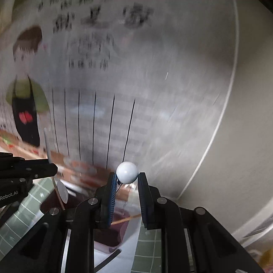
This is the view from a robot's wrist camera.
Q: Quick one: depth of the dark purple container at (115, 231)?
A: around 209 millimeters
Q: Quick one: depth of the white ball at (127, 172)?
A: around 114 millimeters
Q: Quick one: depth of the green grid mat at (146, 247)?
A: around 243 millimeters
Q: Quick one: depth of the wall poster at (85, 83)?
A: around 240 millimeters
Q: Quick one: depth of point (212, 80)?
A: around 200 millimeters
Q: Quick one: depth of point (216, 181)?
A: around 198 millimeters
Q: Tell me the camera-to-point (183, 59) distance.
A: around 194 millimeters
